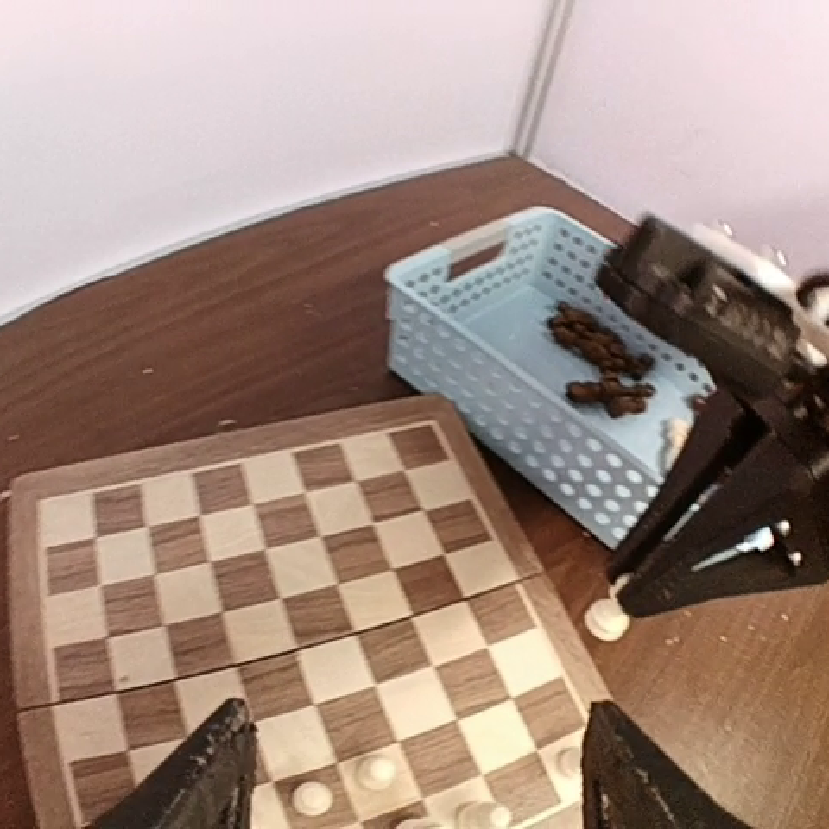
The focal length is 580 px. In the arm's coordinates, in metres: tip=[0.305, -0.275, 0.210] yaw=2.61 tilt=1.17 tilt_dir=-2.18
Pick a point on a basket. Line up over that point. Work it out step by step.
Basket: at (470, 341)
Where the gripper would land: (357, 811)
Offset right in the picture ≈ 0.049 m
Offset up in the picture ≈ 0.254 m
Picture right, in the arm's axes = (cos(yaw), sin(yaw)) = (cos(2.61), sin(2.61)) = (-0.862, 0.507)
Picture up, in the arm's axes = (-sin(yaw), cos(yaw)) = (-0.507, -0.862)
Move = offset right × picture right + offset up × picture up = 0.049 × (-0.862, 0.507) + 0.254 × (-0.507, -0.862) = (-0.171, -0.194) m
New position = tip + move = (0.305, -0.275) + (-0.171, -0.194) = (0.134, -0.469) m
Length of the move = √((-0.171)² + (-0.194)²) = 0.259 m
Lined up already (within 0.02 m)? 0.259 ≥ 0.02, so no
